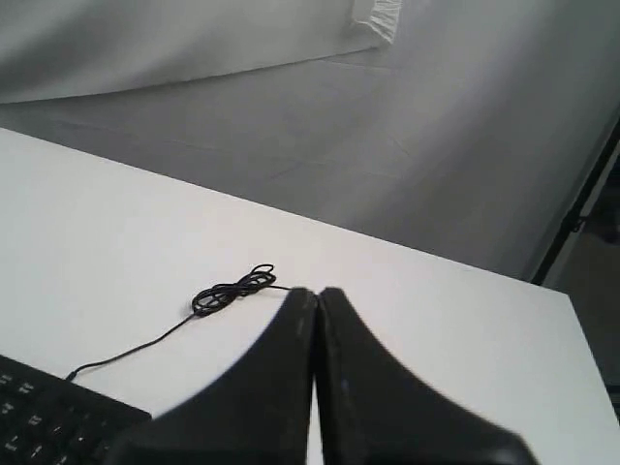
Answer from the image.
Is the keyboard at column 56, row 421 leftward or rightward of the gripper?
left
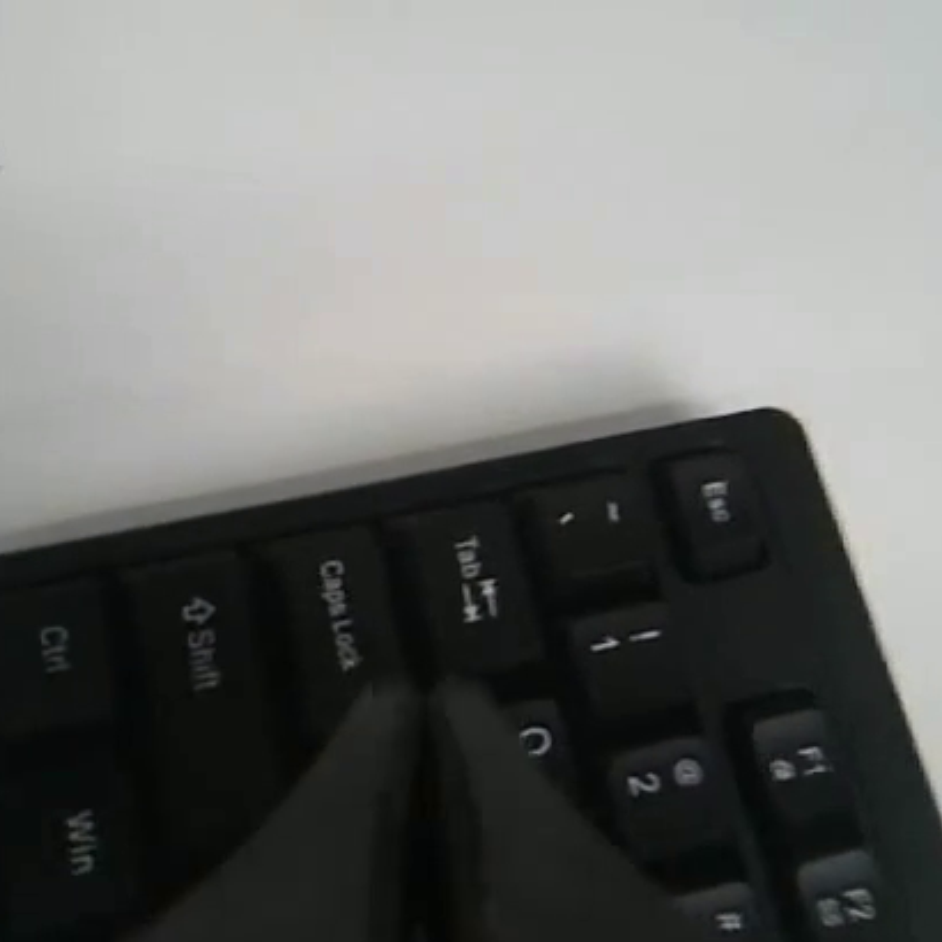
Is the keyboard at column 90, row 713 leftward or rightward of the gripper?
left
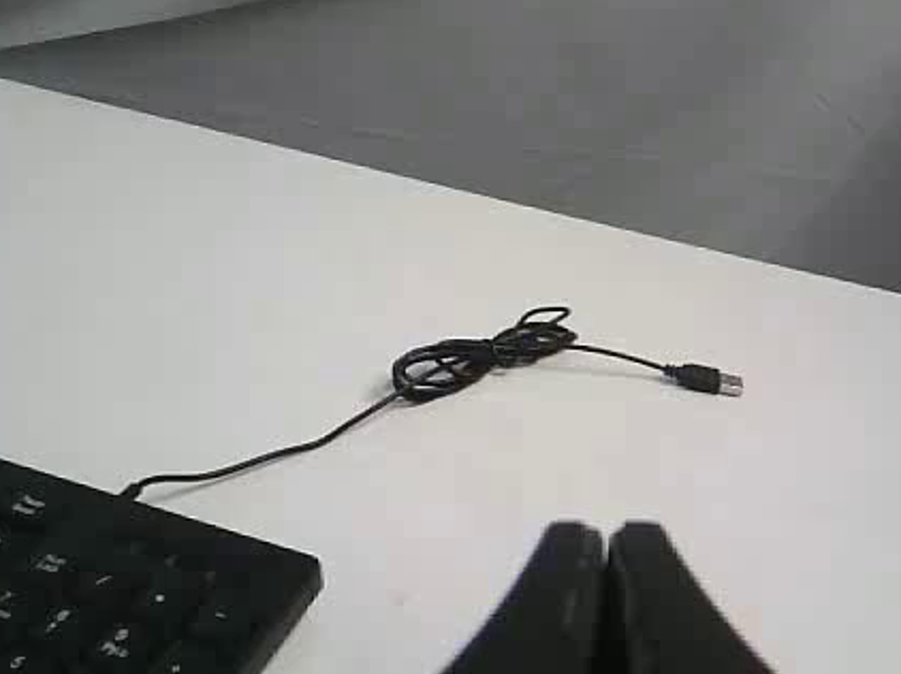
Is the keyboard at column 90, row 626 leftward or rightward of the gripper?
left
